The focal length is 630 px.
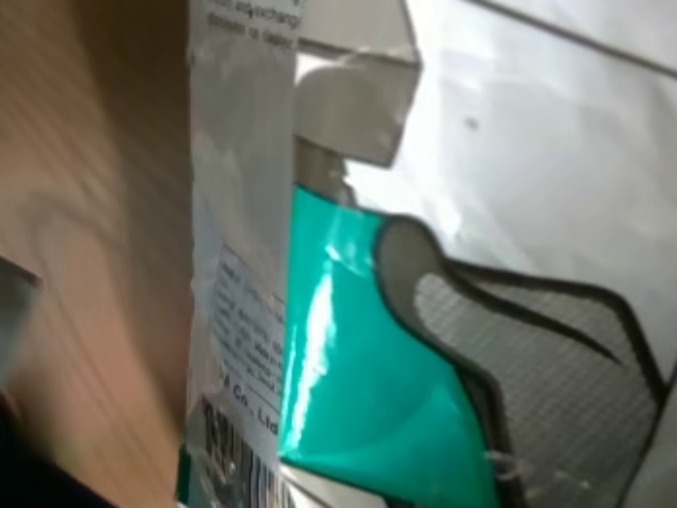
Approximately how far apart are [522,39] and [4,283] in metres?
0.084

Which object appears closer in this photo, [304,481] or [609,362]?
[609,362]

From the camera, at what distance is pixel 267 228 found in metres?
0.104

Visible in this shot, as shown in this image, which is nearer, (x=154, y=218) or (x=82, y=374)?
(x=154, y=218)

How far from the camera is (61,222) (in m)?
0.237

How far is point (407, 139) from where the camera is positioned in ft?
0.214

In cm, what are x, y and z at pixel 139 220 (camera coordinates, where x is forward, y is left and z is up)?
(18.3, 5.4, 0.9)

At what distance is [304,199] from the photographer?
7.6 centimetres

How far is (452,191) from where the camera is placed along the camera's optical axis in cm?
6.3

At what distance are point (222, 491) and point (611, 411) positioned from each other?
0.104 meters

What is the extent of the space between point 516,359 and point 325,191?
0.029 meters

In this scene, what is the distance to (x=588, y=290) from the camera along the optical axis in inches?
2.26

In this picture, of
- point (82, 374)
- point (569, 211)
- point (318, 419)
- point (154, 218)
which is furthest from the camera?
point (82, 374)

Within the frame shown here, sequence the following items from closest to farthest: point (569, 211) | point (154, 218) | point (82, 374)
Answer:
point (569, 211) < point (154, 218) < point (82, 374)

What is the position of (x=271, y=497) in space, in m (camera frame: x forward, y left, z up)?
(0.123, 0.012, -0.046)

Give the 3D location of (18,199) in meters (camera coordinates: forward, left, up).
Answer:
(0.273, 0.127, 0.022)

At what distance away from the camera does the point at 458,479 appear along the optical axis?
7.0 centimetres

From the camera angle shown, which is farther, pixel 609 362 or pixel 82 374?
pixel 82 374

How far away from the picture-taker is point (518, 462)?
2.56 inches

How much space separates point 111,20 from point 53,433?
0.228 m

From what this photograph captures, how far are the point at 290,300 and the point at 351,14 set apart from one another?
0.035 metres

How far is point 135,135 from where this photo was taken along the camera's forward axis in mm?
173

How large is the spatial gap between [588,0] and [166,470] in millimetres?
201
